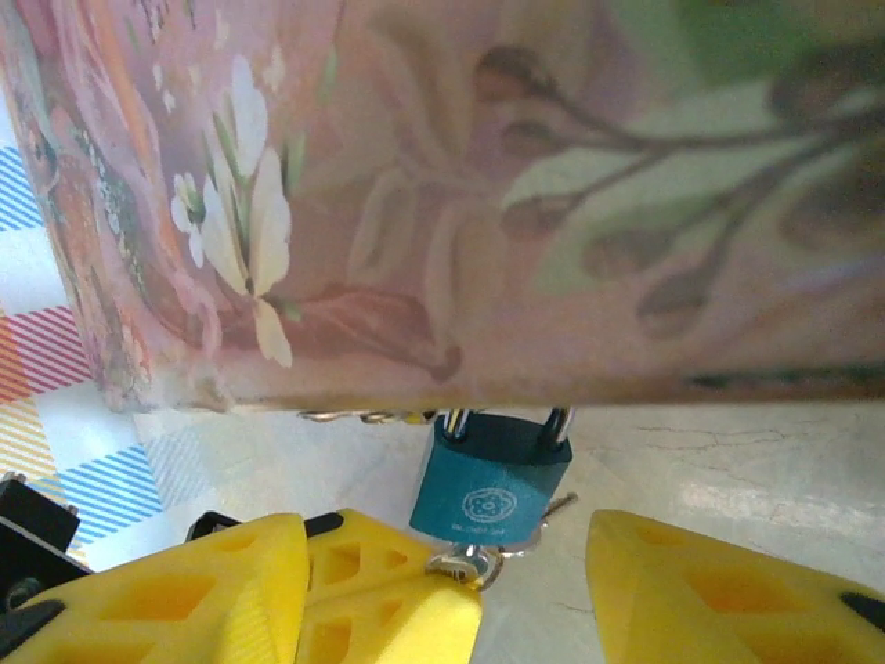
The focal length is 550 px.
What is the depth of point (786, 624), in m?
0.06
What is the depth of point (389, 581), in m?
0.12
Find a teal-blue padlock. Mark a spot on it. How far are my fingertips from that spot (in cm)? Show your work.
Where the fingertips would meet: pixel (444, 538), depth ≈ 9.3 cm
Teal-blue padlock: pixel (495, 466), depth ≈ 10.1 cm
Ahead = object depth − fingertip depth = 10.1 − 9.3 = 0.8 cm
Right of the fingertips ≈ 1.0 cm
Down from the fingertips ≈ -1.0 cm
Total distance = √(ahead² + right² + down²) = √(0.8² + 1.0² + (-1.0)²) = 1.6 cm
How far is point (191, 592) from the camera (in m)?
0.07
